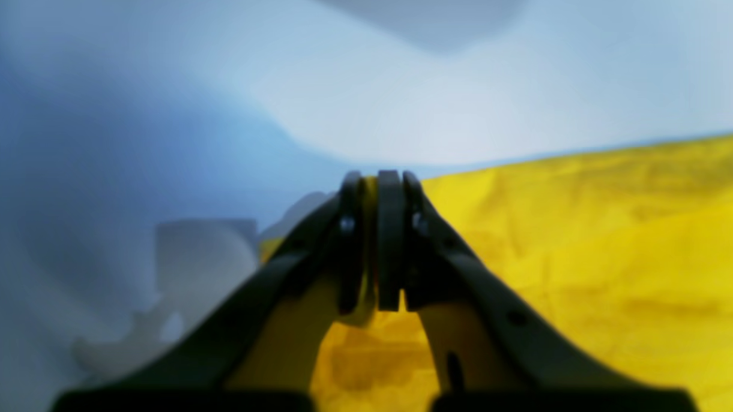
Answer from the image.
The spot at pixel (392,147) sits 6.0 inches from the camera.
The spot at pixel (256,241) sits 6.1 inches from the camera.
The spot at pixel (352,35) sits 5.9 inches from the camera.
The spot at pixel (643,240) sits 5.7 inches from the camera.
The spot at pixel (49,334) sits 6.3 inches from the camera.
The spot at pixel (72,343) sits 6.3 inches from the camera.
